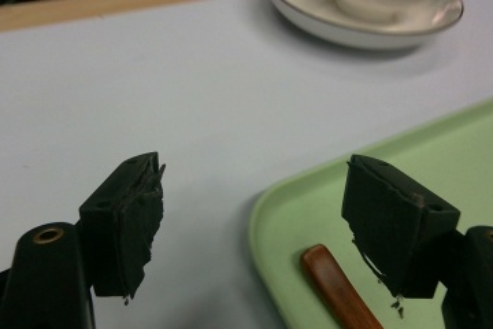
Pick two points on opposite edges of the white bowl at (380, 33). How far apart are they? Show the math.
Actual span ≈ 12.3 cm
Opposite edges: (296, 24), (451, 24)
Apparent span = 451 − 296 = 155 px
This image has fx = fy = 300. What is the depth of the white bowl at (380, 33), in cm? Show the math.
Depth = focal length × actual span / apparent span = 300 × 12.3 / 155 = 23.8 cm
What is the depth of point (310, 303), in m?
0.13
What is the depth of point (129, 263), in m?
0.07
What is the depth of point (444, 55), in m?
0.27
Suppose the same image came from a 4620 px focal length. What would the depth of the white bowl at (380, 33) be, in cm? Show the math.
Depth = focal length × actual span / apparent span = 4620 × 12.3 / 155 = 366.6 cm
